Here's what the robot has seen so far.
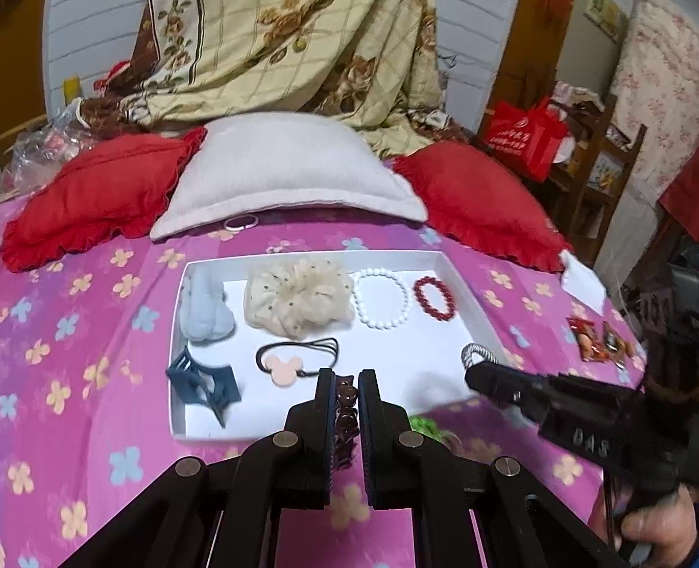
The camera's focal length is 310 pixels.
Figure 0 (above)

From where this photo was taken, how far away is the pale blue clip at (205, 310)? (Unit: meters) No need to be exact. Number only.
0.27
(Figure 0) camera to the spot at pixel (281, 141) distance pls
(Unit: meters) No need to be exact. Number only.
0.45
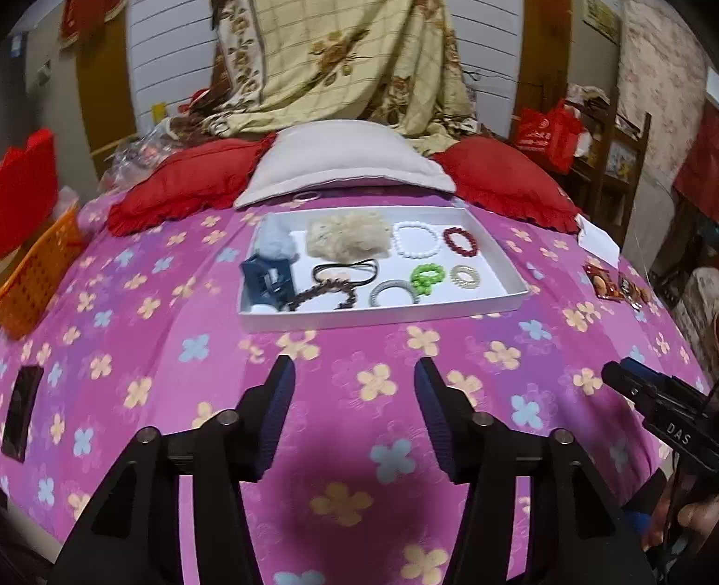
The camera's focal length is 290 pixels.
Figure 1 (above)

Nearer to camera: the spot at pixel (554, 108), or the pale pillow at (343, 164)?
pale pillow at (343, 164)
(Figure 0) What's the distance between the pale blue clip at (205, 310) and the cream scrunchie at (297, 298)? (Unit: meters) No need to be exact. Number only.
0.09
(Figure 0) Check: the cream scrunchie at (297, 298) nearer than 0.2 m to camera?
No.
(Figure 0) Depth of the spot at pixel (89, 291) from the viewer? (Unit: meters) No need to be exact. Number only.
0.31
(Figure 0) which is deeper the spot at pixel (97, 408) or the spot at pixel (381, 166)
spot at pixel (381, 166)
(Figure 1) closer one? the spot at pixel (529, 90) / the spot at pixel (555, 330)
spot at pixel (555, 330)
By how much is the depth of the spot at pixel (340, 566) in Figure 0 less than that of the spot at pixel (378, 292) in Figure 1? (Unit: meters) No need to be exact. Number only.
0.17
